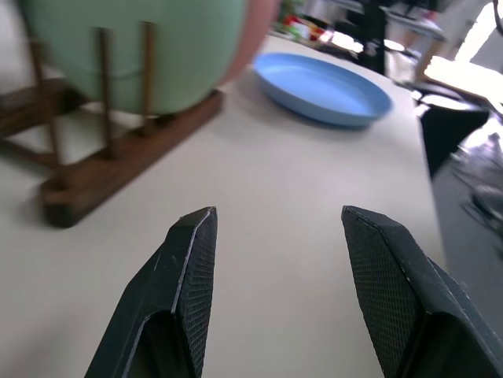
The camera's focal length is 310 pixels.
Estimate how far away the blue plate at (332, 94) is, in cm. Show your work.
Actual span ≈ 19.0 cm
Edge pixels: (255, 69), (386, 112)
Span in pixels = √((386 − 255)² + (112 − 69)²) = 138 px
Depth = focal length × actual span ÷ span in pixels = 310 × 19.0 ÷ 138 = 42.7 cm
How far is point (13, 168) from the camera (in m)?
0.20
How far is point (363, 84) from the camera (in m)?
0.48
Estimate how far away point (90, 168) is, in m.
0.20
